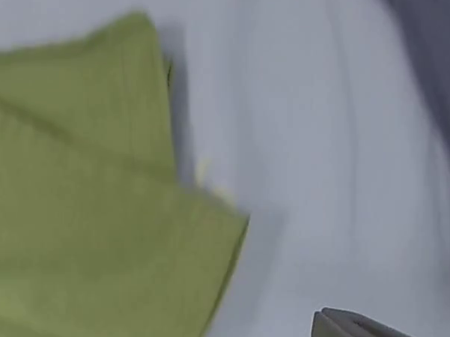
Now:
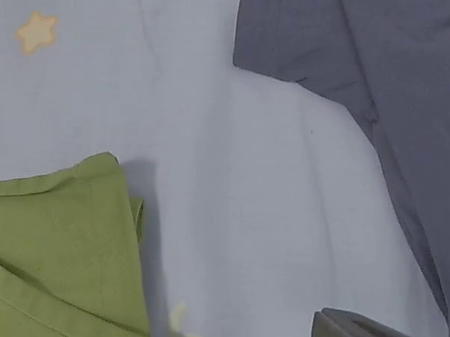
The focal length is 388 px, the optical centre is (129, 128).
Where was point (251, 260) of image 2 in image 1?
[277, 114]
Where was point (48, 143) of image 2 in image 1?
[78, 12]
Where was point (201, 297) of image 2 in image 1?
[226, 149]
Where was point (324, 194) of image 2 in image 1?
[348, 56]
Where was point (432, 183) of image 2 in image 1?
out of view
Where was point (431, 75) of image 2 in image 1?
out of view
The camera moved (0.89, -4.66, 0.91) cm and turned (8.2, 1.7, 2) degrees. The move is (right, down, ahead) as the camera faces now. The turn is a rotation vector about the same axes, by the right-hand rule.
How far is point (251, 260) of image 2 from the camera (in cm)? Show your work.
Match in image 1: (277, 114)
Lens distortion: too large to triangulate
Estimated depth ~ 17.9 cm
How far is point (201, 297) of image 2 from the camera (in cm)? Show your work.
Match in image 1: (226, 149)
Lens distortion: too large to triangulate
Estimated depth ~ 18.0 cm
